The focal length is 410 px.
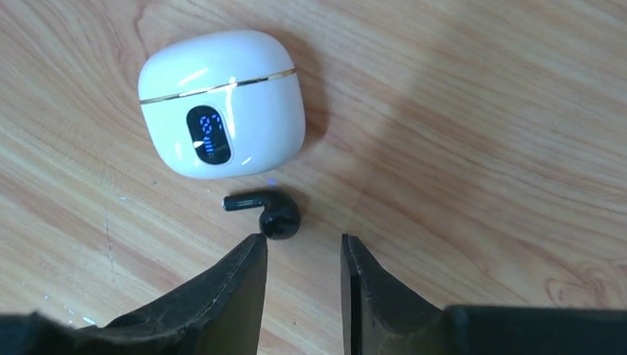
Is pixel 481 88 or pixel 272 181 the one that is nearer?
pixel 481 88

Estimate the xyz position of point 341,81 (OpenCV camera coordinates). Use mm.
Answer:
(9, -31, 133)

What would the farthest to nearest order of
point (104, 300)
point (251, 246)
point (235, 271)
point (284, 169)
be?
point (104, 300) > point (284, 169) > point (251, 246) > point (235, 271)

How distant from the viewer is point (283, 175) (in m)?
0.150

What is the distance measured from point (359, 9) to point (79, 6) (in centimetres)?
10.3

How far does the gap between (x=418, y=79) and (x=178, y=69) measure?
0.237 feet

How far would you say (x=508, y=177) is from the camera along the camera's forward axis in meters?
0.128

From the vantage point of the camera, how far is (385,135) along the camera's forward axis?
13.4 centimetres

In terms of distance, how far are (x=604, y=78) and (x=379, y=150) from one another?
6.6 centimetres

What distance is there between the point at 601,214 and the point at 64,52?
198 millimetres

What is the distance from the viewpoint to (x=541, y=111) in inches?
4.69

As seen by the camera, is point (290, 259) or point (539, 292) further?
point (290, 259)

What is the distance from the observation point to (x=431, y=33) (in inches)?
4.75

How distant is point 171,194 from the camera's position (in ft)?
0.549

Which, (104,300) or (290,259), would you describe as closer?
(290,259)

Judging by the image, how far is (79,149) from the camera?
0.173 metres

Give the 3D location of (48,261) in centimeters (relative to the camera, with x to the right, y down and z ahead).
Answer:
(-13.4, 4.3, 20.3)

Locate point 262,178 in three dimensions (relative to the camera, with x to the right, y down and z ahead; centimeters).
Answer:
(-1.9, 0.1, 15.3)

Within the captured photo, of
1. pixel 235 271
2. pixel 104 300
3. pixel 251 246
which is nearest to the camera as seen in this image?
pixel 235 271

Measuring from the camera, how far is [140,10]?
144 mm

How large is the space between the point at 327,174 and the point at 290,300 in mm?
59

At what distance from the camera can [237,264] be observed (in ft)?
0.354

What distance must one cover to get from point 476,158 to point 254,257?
76 mm
